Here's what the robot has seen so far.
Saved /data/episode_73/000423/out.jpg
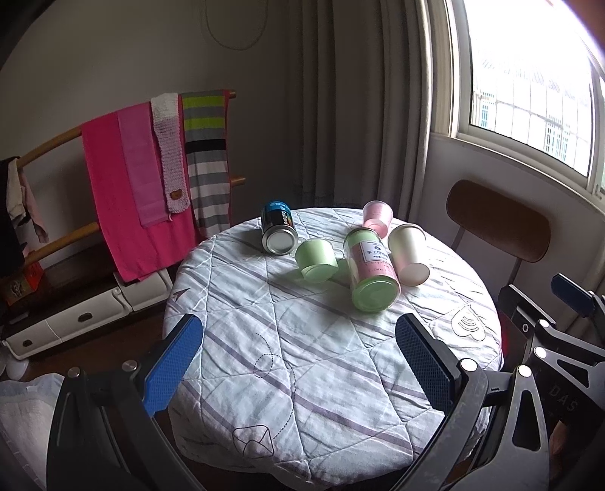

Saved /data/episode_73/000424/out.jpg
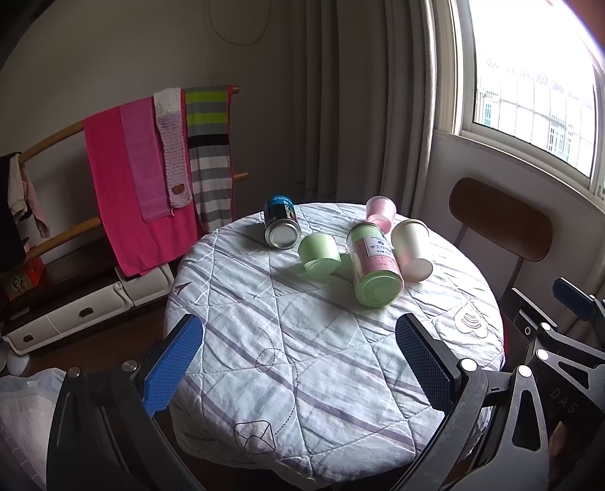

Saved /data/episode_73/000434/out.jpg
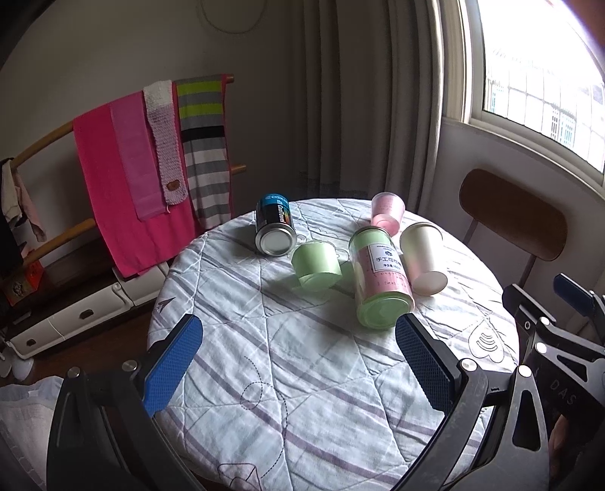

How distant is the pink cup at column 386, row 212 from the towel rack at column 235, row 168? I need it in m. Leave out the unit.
0.852

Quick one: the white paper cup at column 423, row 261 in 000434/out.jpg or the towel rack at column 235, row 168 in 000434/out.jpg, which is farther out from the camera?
towel rack

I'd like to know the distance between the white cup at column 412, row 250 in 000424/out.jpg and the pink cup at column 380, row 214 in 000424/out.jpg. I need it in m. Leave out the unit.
0.126

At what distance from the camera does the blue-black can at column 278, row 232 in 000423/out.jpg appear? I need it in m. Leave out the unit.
0.395

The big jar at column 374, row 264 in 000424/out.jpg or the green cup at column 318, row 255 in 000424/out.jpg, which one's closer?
big jar

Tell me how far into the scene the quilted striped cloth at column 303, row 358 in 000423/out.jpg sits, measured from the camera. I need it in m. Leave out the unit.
0.243

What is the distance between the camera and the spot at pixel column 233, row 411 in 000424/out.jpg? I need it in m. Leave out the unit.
0.181

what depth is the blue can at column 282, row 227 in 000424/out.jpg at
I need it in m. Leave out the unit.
0.395

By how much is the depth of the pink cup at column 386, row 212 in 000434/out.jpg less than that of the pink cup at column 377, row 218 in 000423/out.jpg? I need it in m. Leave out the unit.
0.059

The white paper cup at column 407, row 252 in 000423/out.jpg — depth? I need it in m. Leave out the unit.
0.333

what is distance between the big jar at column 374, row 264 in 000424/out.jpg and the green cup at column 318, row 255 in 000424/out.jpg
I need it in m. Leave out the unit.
0.083

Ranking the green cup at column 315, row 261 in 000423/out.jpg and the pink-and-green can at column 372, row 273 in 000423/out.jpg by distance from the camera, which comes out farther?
green cup

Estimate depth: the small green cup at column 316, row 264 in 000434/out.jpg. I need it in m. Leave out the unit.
0.281

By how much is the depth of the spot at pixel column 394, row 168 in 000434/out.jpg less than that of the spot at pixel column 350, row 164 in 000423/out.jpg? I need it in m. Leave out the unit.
0.266

